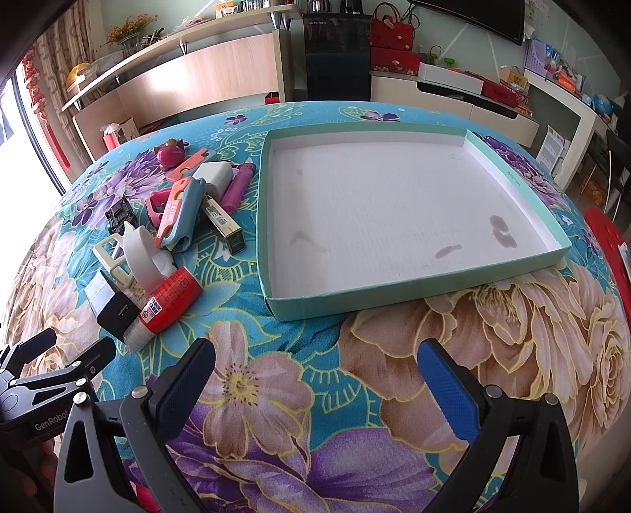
**Question:** Estimate the true distance between the red-capped tube seen at (168,306) and the bare tray seen at (512,272). [cm]
**Answer:** 26.3

**Question:** Ranking point (355,330) and point (439,122) by distance from the camera, which comes out farther?
**Answer:** point (439,122)

**Question:** How far is the bare tray seen at (512,272) from me, looking through this camera in cm?
**Answer:** 14.6

**Question:** How much distance lies between point (438,319) and point (440,440), point to point in cm?
**Answer:** 8.1

**Question:** How far into the scene is the red-capped tube seen at (168,306), counting from the camera in cm?
**Answer:** 14.6

**Question:** Is point (278,408) in excess of 8 centimetres from the lens?
**Answer:** yes

**Question:** Can you measure point (139,394) to point (439,122) in cm?
**Answer:** 49.4

